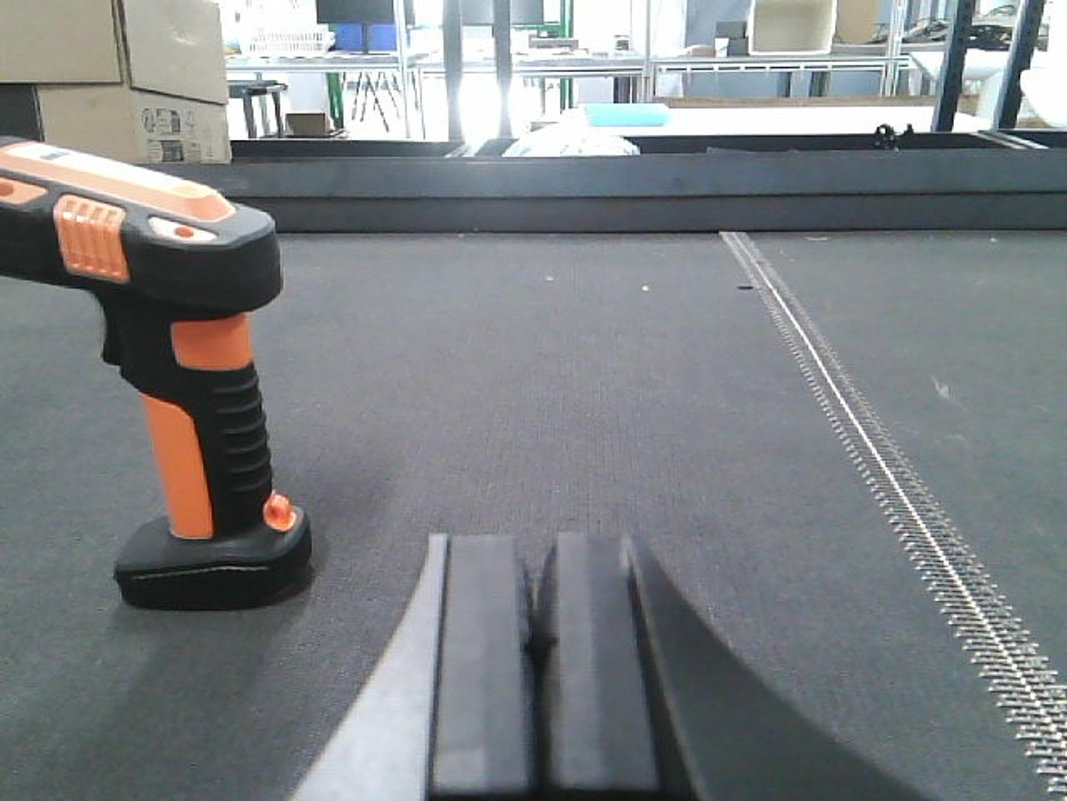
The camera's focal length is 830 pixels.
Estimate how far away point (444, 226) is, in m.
0.94
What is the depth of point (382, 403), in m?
0.53
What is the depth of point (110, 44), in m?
0.92
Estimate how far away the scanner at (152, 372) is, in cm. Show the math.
True size ≈ 17.6 cm
Edge pixels: (129, 164), (178, 608)
Apparent size = √((178 − 129)² + (608 − 164)²) = 447 px
Distance = focal length × true size ÷ apparent size = 830 × 17.6 ÷ 447 = 32.7 cm
